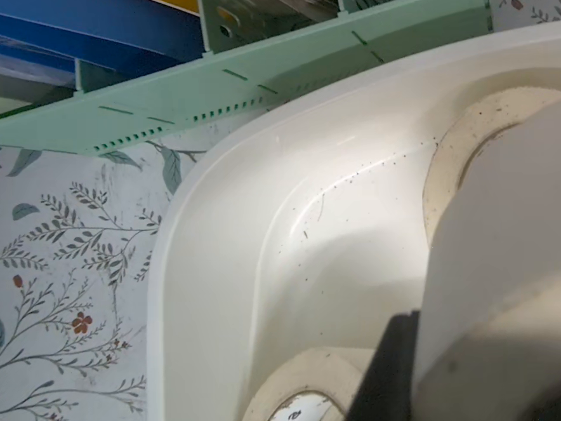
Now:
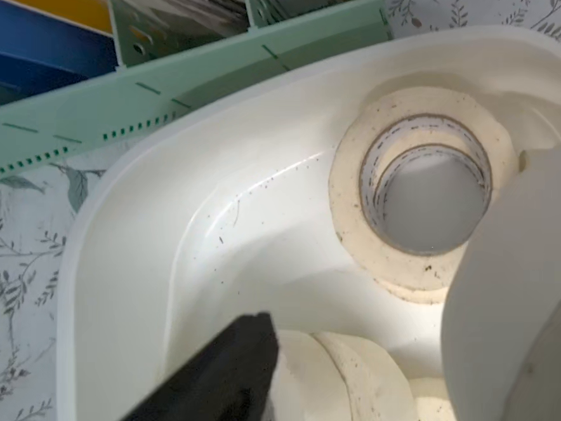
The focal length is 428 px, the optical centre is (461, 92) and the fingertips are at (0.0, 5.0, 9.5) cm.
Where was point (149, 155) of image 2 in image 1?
[240, 148]
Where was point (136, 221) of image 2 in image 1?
[225, 210]
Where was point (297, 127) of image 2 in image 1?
[388, 121]
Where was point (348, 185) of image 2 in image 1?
[444, 200]
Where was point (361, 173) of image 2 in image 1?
[458, 187]
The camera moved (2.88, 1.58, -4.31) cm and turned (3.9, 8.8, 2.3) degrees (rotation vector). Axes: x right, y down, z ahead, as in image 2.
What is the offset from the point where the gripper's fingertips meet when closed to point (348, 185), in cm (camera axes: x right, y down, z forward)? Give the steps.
Same point in image 1: (444, 200)
Lens distortion: small
With the camera's turn undone = (444, 200) rotated by (-3.9, -8.8, -2.3) degrees = (381, 236)
Shift in y = 236 - 185 = 51 px
Pixels from centre = 236 - 92 = 144 px
Depth = (focal length · move down - pixels from centre · move ahead) / shift = (428 · 1.58 - 144 · (-4.31)) / 51 = (676.24 - (-620.64)) / 51 = 1296.88 / 51 = 25.4 cm
Right of the camera ≈ -6.8 cm
Down from the camera ≈ 5.2 cm
From the fingertips = (right, down, depth) - fingertips = (-6.8, 5.2, 25.4) - (0.0, 5.0, 9.5) = (-6.8, 0.2, 15.9) cm
Would closing now pinch that exact spot? no
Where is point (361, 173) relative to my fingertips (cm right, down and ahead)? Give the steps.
Same point in image 1: (458, 187)
Lens distortion: small
With the camera's turn undone = (458, 187) rotated by (-3.9, -8.8, -2.3) degrees = (396, 221)
Shift in y = 221 - 173 = 48 px
Pixels from centre = 221 - 92 = 129 px
Depth = (focal length · move down - pixels from centre · move ahead) / shift = (428 · 1.58 - 129 · (-4.31)) / 48 = (676.24 - (-555.99)) / 48 = 1232.23 / 48 = 25.7 cm
Right of the camera ≈ -6.0 cm
Down from the camera ≈ 4.6 cm
From the fingertips = (right, down, depth) - fingertips = (-6.0, 4.6, 25.7) - (0.0, 5.0, 9.5) = (-6.0, -0.4, 16.2) cm
Would closing now pinch that exact spot? no
